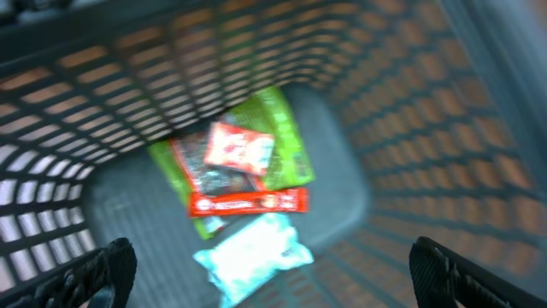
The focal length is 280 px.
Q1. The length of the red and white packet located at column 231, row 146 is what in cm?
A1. 7.7 cm

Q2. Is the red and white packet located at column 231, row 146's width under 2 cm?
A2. no

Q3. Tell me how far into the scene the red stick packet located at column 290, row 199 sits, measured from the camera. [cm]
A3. 37.7 cm

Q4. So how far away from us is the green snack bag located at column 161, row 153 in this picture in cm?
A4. 36.5 cm

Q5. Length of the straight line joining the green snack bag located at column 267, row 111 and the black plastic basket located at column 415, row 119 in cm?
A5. 18.5 cm

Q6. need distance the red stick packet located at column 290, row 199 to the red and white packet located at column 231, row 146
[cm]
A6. 11.0 cm

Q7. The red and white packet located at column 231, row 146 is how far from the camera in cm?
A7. 33.4 cm

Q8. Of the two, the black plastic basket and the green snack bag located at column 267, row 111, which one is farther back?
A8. the green snack bag

